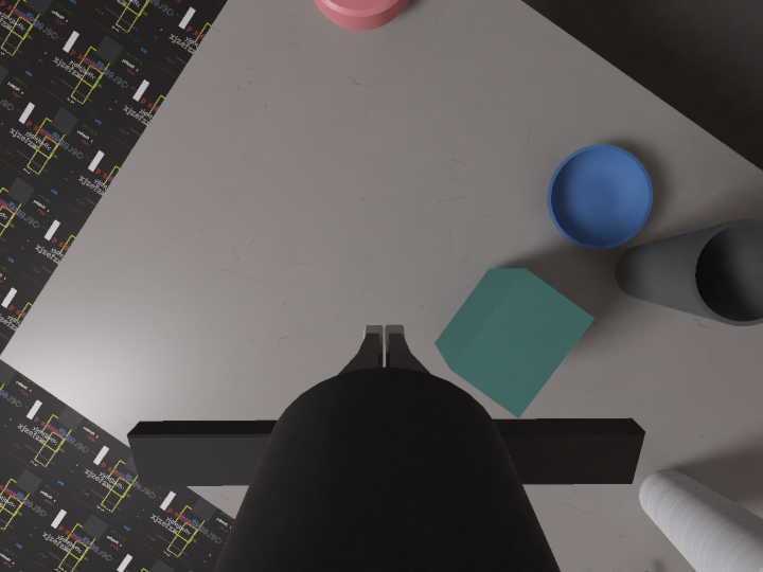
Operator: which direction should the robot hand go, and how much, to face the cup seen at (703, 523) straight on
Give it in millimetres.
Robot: Right: 227 millimeters, down: 172 millimeters.
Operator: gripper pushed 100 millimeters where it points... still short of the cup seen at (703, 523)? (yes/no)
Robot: No.
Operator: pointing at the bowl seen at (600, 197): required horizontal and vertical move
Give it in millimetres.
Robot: Right: 183 millimeters, up: 44 millimeters.
